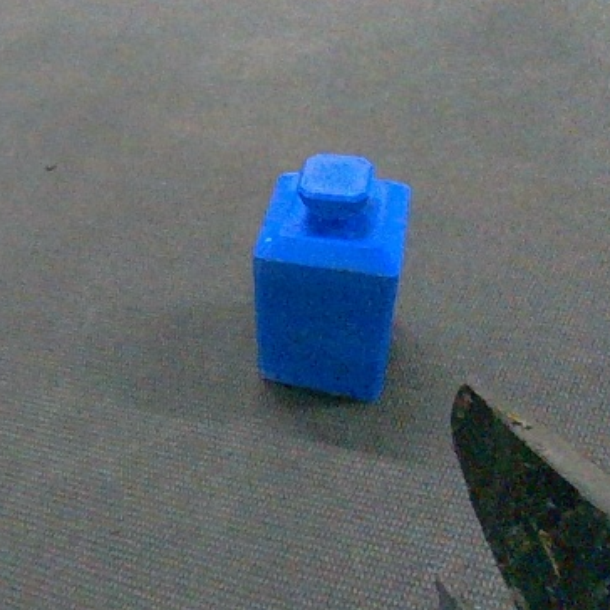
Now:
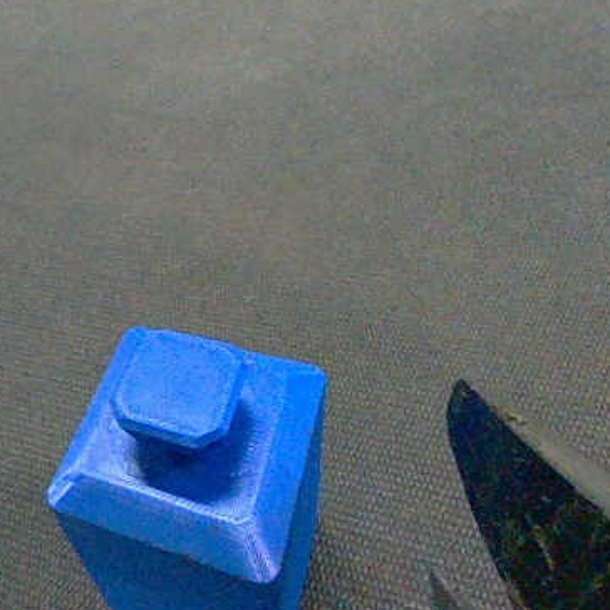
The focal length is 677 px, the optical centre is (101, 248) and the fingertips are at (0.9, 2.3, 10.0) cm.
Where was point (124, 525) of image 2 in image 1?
[304, 258]
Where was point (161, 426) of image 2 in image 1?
[331, 194]
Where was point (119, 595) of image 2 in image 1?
[276, 343]
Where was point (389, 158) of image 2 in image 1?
[416, 104]
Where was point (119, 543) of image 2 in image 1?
[297, 277]
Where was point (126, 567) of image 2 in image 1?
[295, 303]
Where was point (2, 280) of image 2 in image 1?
[132, 196]
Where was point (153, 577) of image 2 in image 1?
[310, 306]
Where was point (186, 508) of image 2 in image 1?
[341, 244]
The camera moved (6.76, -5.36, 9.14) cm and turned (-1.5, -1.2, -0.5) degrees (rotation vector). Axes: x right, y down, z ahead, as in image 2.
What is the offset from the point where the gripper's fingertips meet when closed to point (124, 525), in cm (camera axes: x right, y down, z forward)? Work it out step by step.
Match in image 1: (304, 258)
Lens distortion: small
Corrected for the turn = (304, 258) rotated by (1.5, 1.2, 0.5) degrees = (320, 242)
Disparity in y = 242 - 525 = -283 px
Pixels from centre = 242 - 248 = -6 px
Depth = (focal length * move down - pixels from centre * move ahead) / disparity = (677 * (-5.36) - (-6) * 9.14) / (-283) = (-3628.72 - (-54.84)) / (-283) = -3573.88 / (-283) = 12.6 cm
Right of the camera = (x - centre x) * depth / focal length = (124 - 101) * 12.6 / 677 = 0.4 cm
Down from the camera = (y - centre y) * depth / focal length = (525 - 248) * 12.6 / 677 = 5.2 cm
From the fingertips = (right, down, depth) - fingertips = (0.4, 5.2, 12.6) - (0.9, 2.3, 10.0) = (-0.5, 2.9, 2.6) cm
Between the fingers? no
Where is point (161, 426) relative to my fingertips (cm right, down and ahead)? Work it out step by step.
Match in image 1: (331, 194)
Lens distortion: small
Corrected for the turn = (331, 194) rotated by (1.5, 1.2, 0.5) degrees = (348, 178)
Disparity in y = 178 - 426 = -248 px
Pixels from centre = 178 - 248 = -70 px
Depth = (focal length * move down - pixels from centre * move ahead) / disparity = (677 * (-5.36) - (-70) * 9.14) / (-248) = (-3628.72 - (-639.8)) / (-248) = -2988.92 / (-248) = 12.1 cm
Right of the camera = (x - centre x) * depth / focal length = (161 - 101) * 12.1 / 677 = 1.1 cm
Down from the camera = (y - centre y) * depth / focal length = (426 - 248) * 12.1 / 677 = 3.2 cm
From the fingertips = (right, down, depth) - fingertips = (1.1, 3.2, 12.1) - (0.9, 2.3, 10.0) = (0.2, 0.9, 2.1) cm
Between the fingers? no
